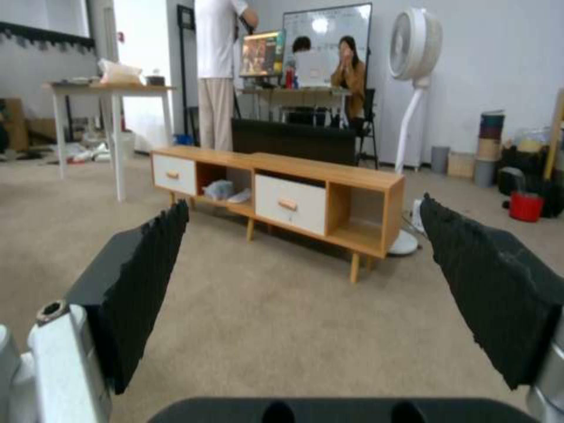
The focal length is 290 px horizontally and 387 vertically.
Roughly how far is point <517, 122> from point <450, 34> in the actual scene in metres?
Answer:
Approximately 1.13 meters.
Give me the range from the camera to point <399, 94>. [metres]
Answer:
It's roughly 4.02 meters from the lens.
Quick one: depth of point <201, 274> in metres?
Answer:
About 1.46 meters from the camera.
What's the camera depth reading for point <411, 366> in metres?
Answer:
0.97 meters, roughly.
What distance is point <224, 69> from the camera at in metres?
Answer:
Its depth is about 2.49 meters.
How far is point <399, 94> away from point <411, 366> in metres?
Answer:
roughly 3.67 meters
